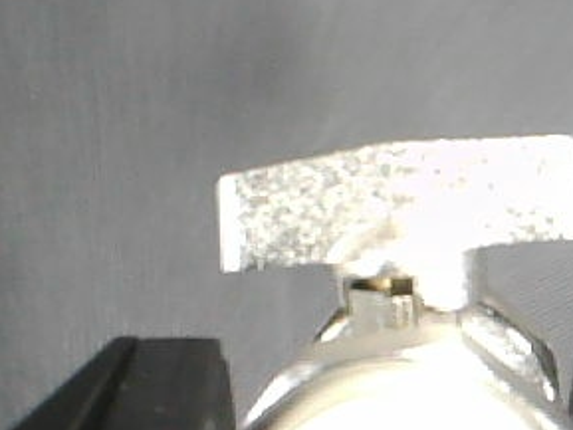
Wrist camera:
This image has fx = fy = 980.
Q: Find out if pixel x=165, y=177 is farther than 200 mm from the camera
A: yes
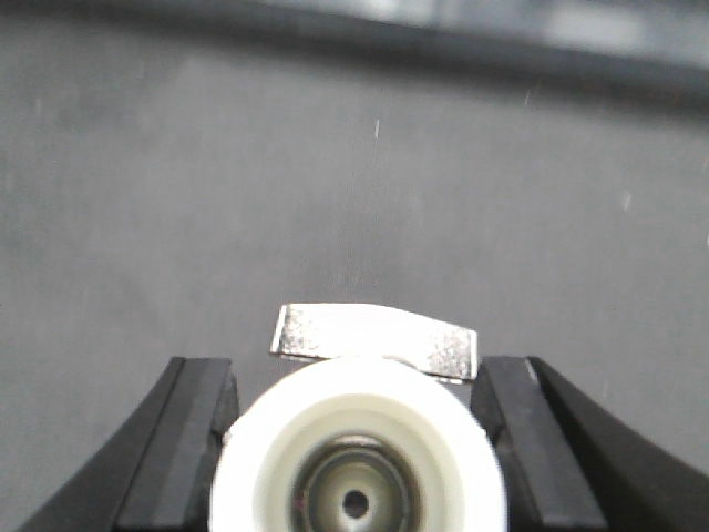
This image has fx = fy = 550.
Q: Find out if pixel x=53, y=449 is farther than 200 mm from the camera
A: yes
